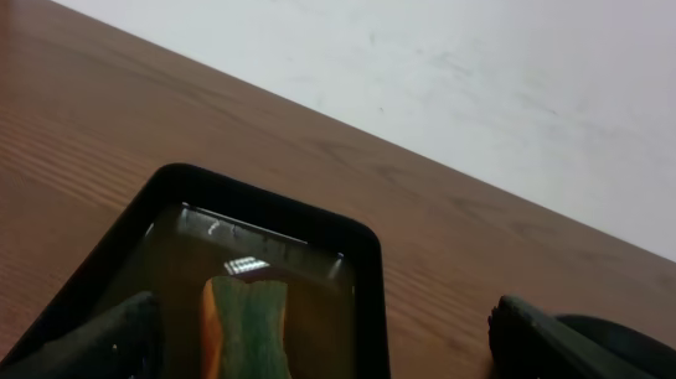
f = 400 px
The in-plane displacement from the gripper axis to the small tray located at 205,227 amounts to 100 mm left and 114 mm down.
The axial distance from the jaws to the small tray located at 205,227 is 206 mm.
